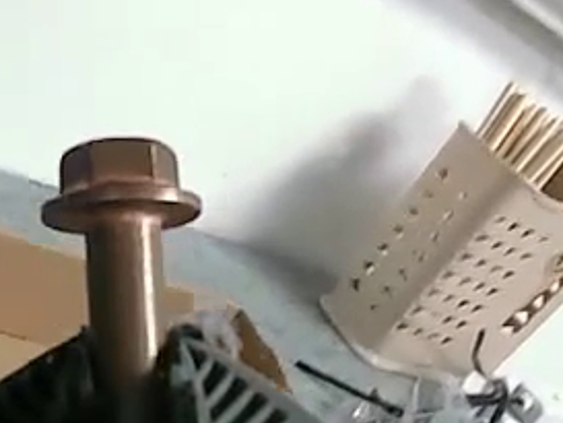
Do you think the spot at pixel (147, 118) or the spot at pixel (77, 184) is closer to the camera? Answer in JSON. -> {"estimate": "spot at pixel (77, 184)"}
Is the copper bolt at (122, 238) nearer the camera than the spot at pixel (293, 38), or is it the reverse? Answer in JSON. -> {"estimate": "copper bolt at (122, 238)"}
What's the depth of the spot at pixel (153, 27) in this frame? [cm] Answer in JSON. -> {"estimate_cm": 53.0}
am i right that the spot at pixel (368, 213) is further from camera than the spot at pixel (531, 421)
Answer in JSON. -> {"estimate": true}
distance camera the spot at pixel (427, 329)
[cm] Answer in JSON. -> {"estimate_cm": 60.7}
